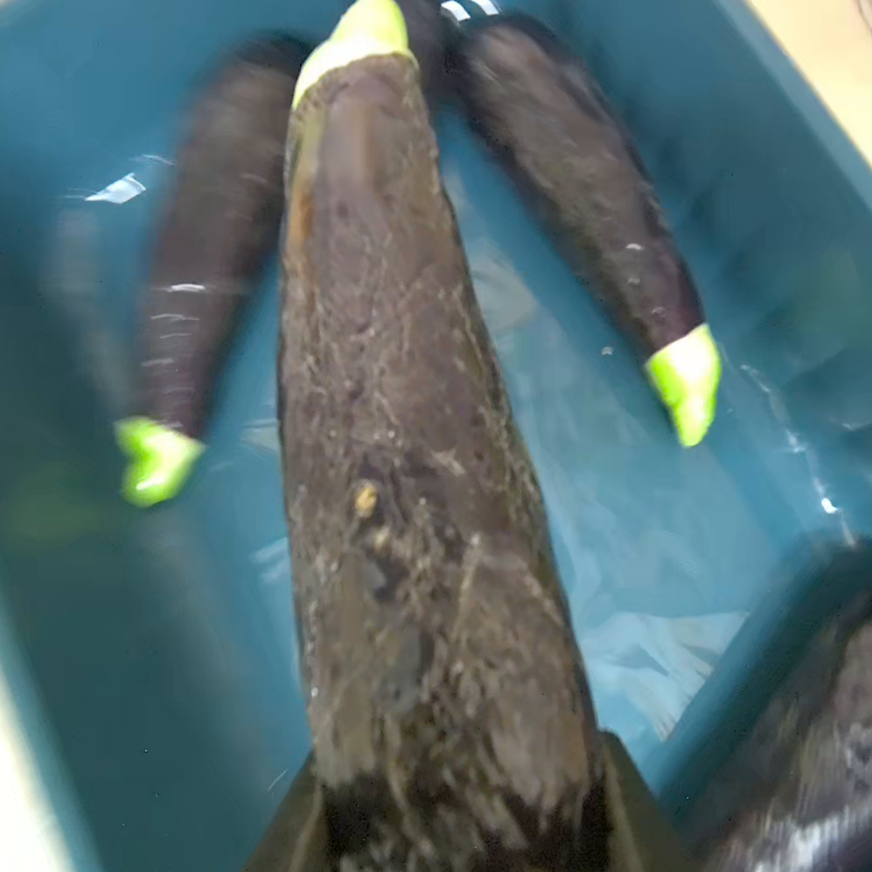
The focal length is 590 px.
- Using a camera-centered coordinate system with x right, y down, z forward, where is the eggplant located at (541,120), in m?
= 0.031, -0.102, 0.203
